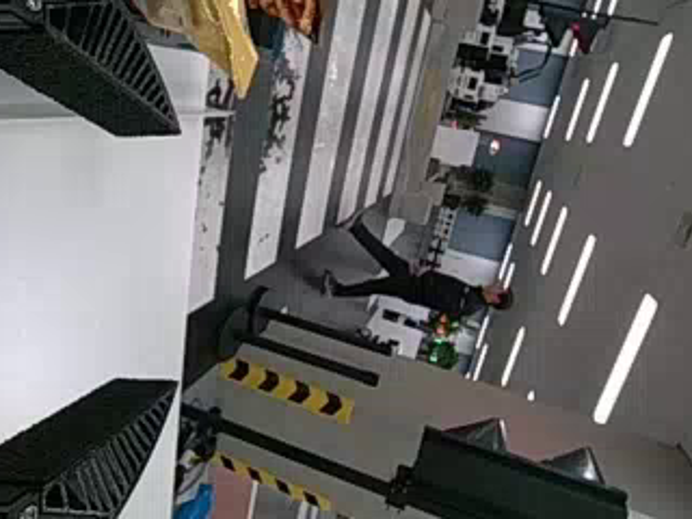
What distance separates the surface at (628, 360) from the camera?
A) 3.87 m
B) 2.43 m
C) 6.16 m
A

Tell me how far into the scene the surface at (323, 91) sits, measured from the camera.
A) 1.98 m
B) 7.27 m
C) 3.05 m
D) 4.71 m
C

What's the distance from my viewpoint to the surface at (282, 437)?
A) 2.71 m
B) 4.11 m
A

